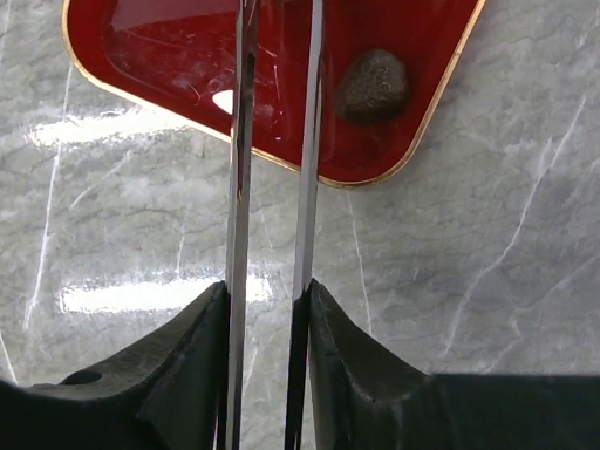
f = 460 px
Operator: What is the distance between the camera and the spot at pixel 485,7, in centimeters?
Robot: Roughly 20.4cm
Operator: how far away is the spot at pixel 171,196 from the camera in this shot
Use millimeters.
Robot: Roughly 231mm
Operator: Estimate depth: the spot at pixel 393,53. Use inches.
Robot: Roughly 8.2in
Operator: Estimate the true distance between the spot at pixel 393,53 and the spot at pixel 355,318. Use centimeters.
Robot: Roughly 12.5cm
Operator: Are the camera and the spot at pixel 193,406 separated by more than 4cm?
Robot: Yes
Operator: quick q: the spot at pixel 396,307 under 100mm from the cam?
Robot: No
